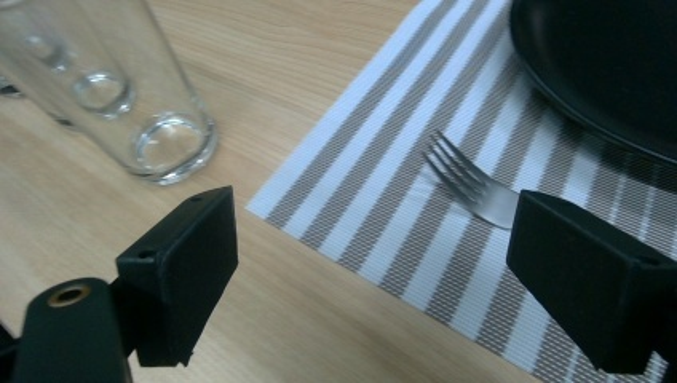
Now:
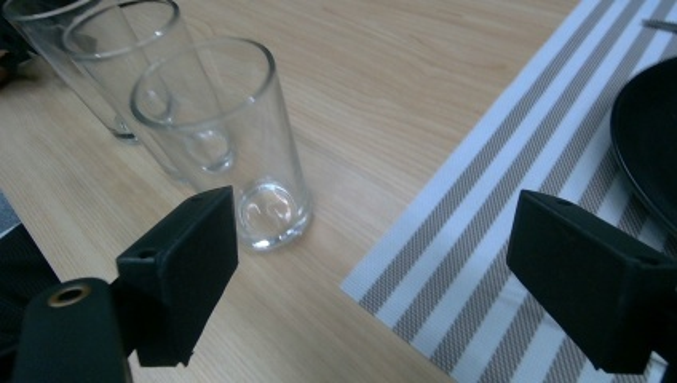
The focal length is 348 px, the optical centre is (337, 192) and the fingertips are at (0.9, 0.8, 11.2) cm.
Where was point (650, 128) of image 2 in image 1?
[549, 26]
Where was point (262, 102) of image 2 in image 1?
out of view
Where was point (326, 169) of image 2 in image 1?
[233, 100]
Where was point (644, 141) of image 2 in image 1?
[542, 38]
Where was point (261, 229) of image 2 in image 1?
[161, 163]
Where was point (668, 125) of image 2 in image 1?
[565, 23]
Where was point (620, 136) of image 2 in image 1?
[522, 35]
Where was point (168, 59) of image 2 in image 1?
out of view
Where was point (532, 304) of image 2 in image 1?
[439, 197]
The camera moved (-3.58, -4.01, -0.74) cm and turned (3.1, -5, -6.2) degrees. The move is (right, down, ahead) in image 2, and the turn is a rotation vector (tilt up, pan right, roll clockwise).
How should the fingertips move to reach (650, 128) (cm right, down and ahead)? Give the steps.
Same point in image 1: (549, 26)
Lens distortion: small
With the camera's turn undone = (549, 26) rotated by (-3.1, 5, 6.2) degrees = (604, 65)
Disparity in y = 65 - 128 = -63 px
Pixels from centre = 65 - 192 = -127 px
Depth = (focal length * move down - pixels from centre * move ahead) / disparity = (348 * (-4.01) - (-127) * (-0.74)) / (-63) = (-1395.48 - 93.98) / (-63) = -1489.46 / (-63) = 23.6 cm
Right of the camera ≈ 21.5 cm
Down from the camera ≈ -4.4 cm
Offset = (right, down, depth) - fingertips = (21.5, -4.4, 23.6) - (0.9, 0.8, 11.2) = (20.6, -5.2, 12.4) cm
Between the fingers? no
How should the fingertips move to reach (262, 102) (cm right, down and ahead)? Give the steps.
Same point in image 1: out of view, so can't triangulate
Depth ≈ 13.7 cm
Right of the camera = (x - centre x) * depth / focal length = (262 - 337) * 13.7 / 348 = -3.0 cm
Down from the camera = (y - centre y) * depth / focal length = (102 - 192) * 13.7 / 348 = -3.5 cm
Offset = (right, down, depth) - fingertips = (-3.0, -3.5, 13.7) - (0.9, 0.8, 11.2) = (-3.9, -4.3, 2.5) cm
Between the fingers? no
